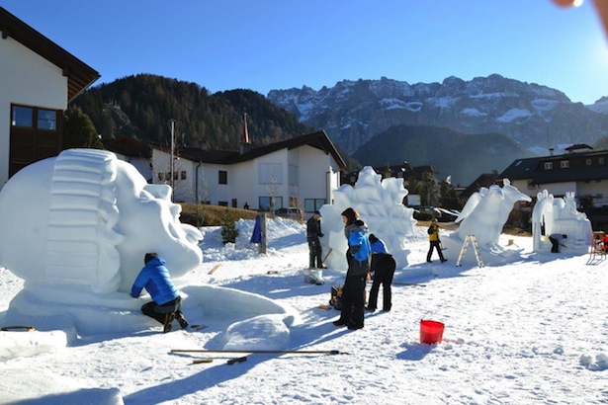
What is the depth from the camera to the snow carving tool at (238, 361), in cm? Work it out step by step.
Opposite edges: (226, 363), (247, 358)
Real size across the line of sight ~ 23.2 cm
Apparent size = sqrt((247 - 226)**2 + (363 - 358)**2) = 22 px
Focal length ~ 450 px
Depth = focal length * real size / apparent size = 450 * 23.2 / 22 = 474.5 cm
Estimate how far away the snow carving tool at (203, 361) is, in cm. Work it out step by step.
Opposite edges: (191, 362), (213, 360)
Real size across the line of sight ~ 22.6 cm
Apparent size = sqrt((213 - 191)**2 + (362 - 360)**2) = 22 px
Depth = focal length * real size / apparent size = 450 * 22.6 / 22 = 462.3 cm
